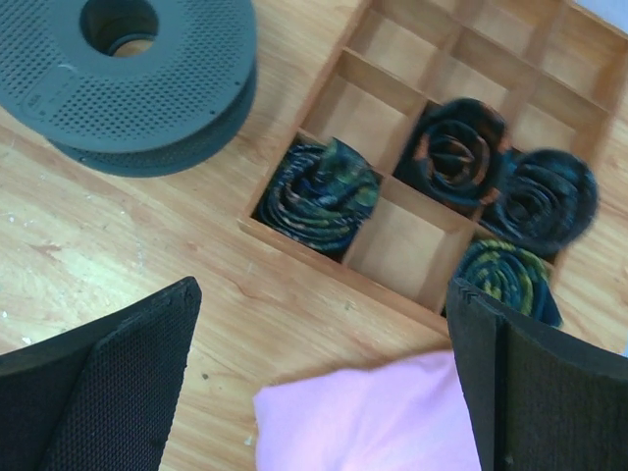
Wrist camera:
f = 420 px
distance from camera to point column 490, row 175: 34 centimeters.
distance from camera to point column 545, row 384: 8 centimeters.
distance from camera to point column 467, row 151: 35 centimeters.
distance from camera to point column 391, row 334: 37 centimeters.
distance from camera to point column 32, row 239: 35 centimeters.
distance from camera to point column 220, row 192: 37 centimeters.
